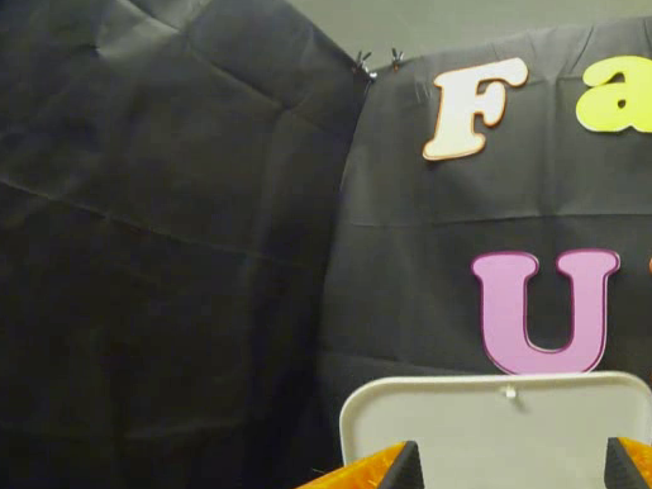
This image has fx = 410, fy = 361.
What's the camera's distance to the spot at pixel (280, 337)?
84.8 cm.

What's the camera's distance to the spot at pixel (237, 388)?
74.6 cm.

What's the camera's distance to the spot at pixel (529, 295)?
64.9 cm.

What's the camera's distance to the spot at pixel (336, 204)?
100.4 cm.

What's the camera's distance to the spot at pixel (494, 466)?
17.2 cm.

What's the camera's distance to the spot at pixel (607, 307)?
54.2 cm.

